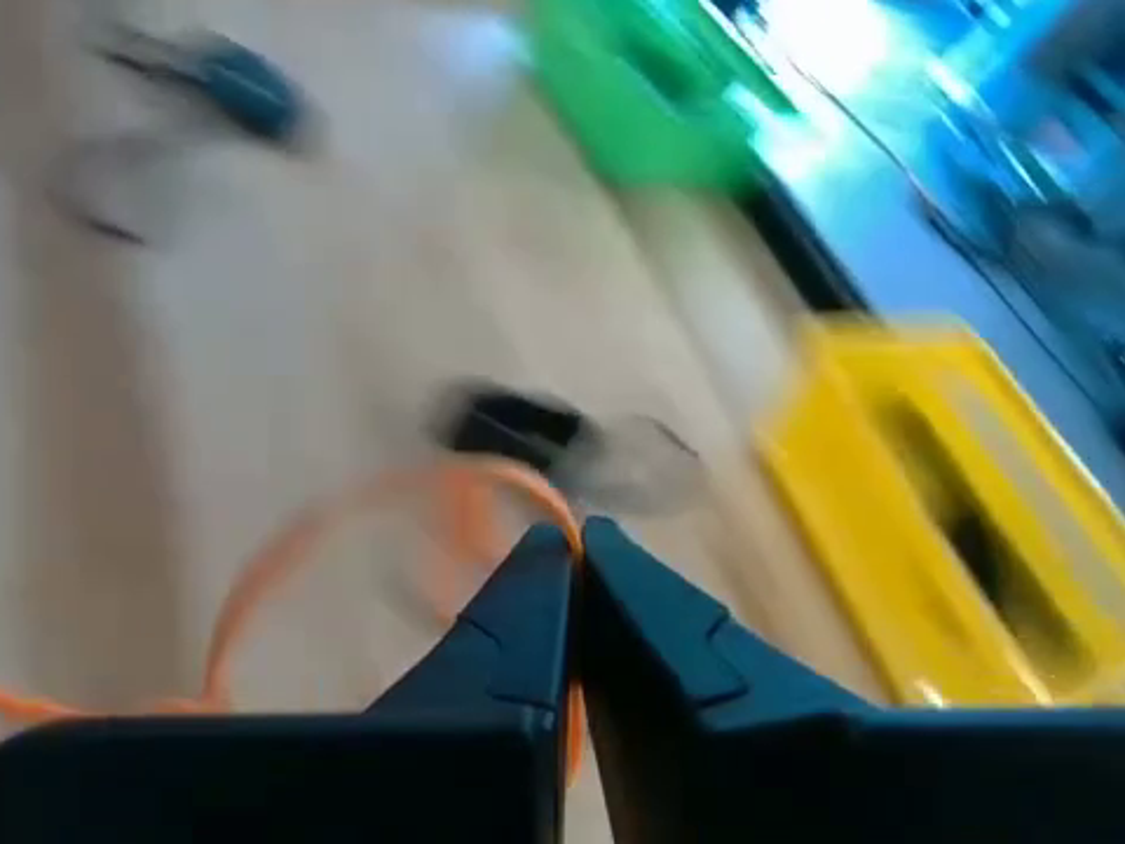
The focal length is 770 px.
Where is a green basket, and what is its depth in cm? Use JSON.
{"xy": [615, 80], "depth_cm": 36.7}
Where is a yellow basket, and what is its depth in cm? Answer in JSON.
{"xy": [1016, 601], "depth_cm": 31.8}
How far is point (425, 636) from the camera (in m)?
0.223
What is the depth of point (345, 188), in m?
0.320
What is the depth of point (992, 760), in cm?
3.5
